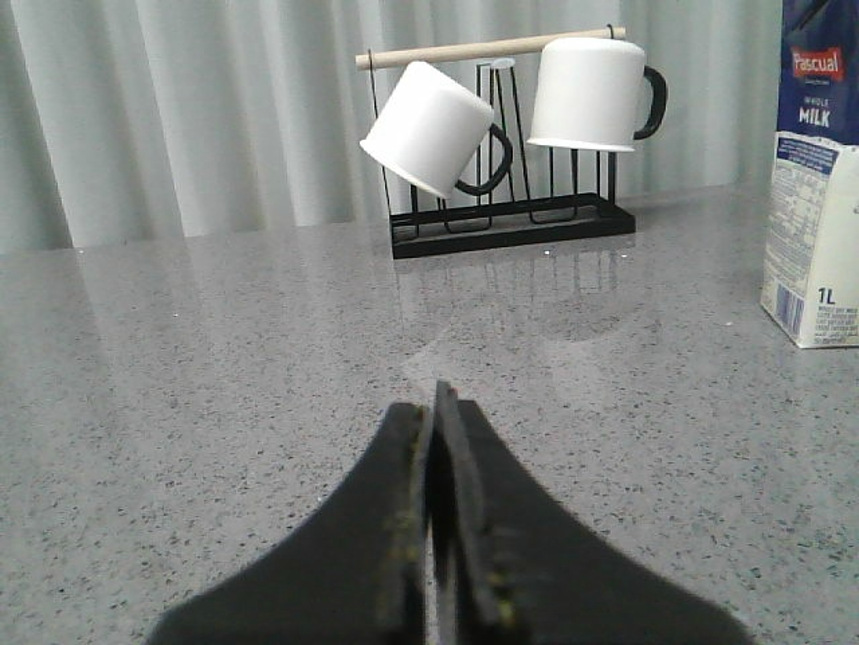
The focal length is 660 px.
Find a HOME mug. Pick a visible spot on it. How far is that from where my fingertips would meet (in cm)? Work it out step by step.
Where the fingertips would meet: at (427, 483), depth ~ 11.6 cm
HOME mug: at (434, 121), depth ~ 54.0 cm
Forward = object depth - fingertip depth = 54.0 - 11.6 = 42.4 cm
Right of the fingertips ~ 0.4 cm
Down from the fingertips ~ -17.5 cm
Total distance = sqrt(forward**2 + right**2 + down**2) = sqrt(42.4**2 + 0.4**2 + (-17.5)**2) = 45.9 cm
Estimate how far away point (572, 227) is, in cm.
61.8
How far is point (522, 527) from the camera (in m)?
0.07
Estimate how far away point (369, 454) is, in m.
0.09
